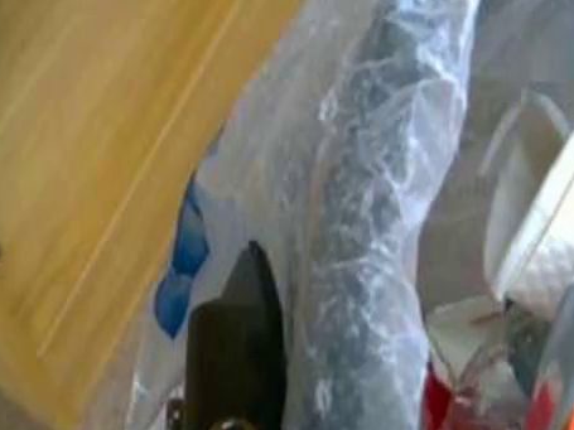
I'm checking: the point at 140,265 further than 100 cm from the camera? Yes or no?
No.
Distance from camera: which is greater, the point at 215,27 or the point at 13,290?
point at 215,27
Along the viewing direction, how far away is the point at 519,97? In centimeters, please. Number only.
15.4
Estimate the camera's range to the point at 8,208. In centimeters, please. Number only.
44.2
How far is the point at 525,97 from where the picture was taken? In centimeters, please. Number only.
15.4
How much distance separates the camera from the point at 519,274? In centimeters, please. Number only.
14.8
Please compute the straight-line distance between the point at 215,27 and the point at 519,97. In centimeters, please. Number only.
39.4
